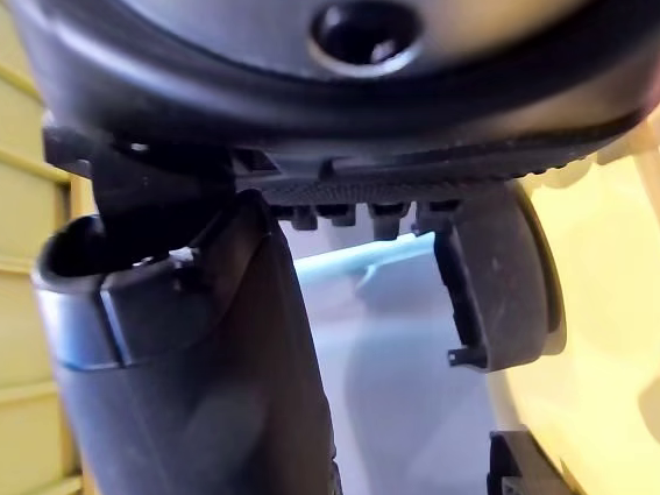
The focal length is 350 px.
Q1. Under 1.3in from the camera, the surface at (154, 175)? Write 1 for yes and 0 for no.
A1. 0

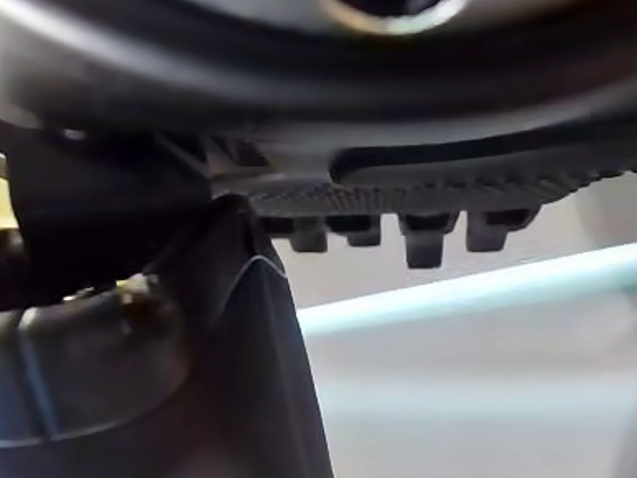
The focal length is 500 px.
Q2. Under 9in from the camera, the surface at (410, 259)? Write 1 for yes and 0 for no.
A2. 1

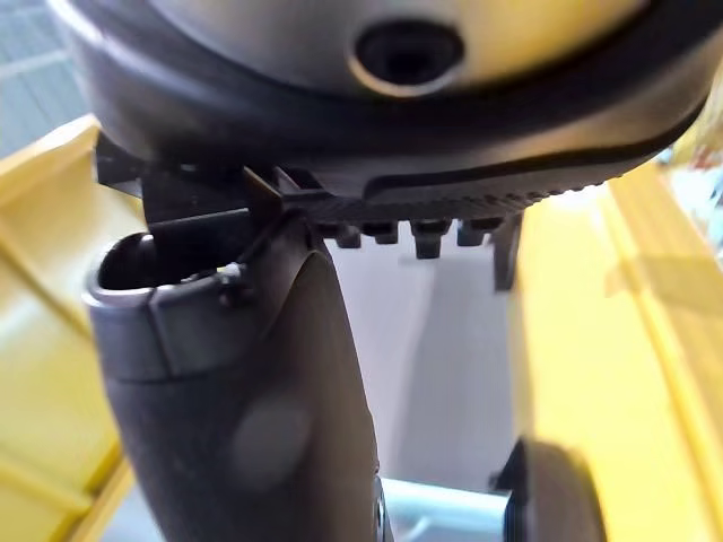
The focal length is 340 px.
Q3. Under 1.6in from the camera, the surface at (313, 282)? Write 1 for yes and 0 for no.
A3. 0

